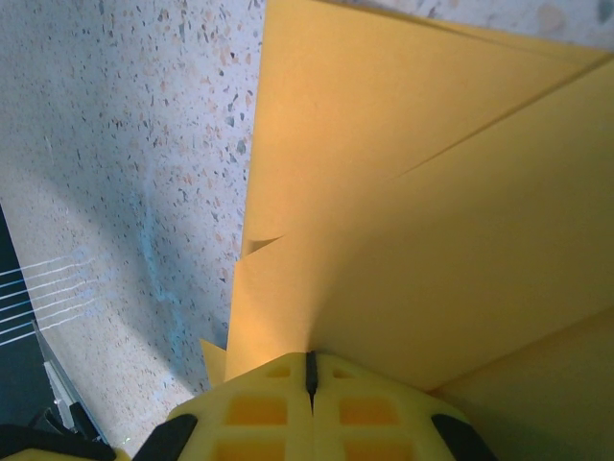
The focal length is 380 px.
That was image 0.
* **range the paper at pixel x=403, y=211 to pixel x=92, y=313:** 27.3 cm
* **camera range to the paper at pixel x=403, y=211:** 6.4 cm
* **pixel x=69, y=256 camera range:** 26.9 cm
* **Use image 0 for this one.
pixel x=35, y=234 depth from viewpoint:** 35.1 cm
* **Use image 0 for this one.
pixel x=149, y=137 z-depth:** 12.8 cm
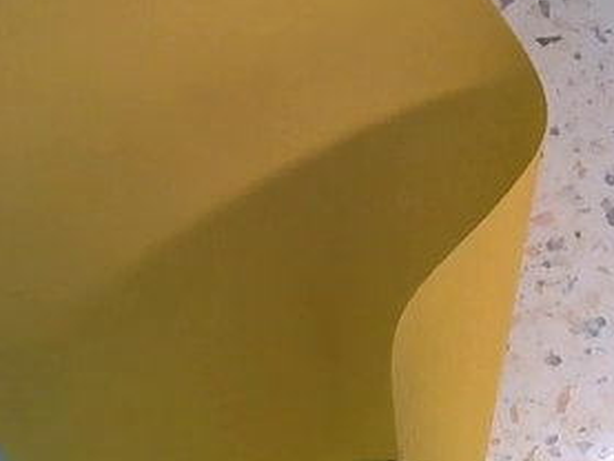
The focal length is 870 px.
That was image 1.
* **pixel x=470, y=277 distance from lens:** 13.6 cm
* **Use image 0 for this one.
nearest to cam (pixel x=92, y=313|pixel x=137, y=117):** pixel x=137, y=117
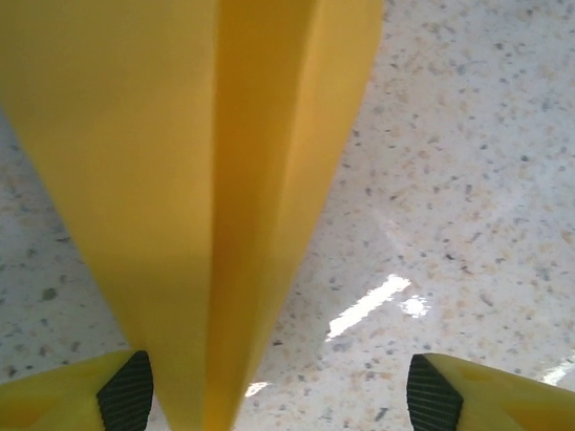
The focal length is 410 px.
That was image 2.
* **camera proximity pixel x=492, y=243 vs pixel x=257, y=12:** pixel x=257, y=12
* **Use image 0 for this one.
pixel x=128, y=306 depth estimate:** 19.9 cm
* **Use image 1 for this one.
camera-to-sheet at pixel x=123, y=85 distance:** 13.2 cm
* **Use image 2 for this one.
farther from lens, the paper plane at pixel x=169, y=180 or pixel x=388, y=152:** pixel x=388, y=152
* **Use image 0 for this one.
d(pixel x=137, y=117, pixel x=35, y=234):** 29.9 cm
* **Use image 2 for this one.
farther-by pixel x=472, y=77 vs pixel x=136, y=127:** 4.5 cm
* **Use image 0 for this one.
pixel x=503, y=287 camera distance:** 5.6 cm
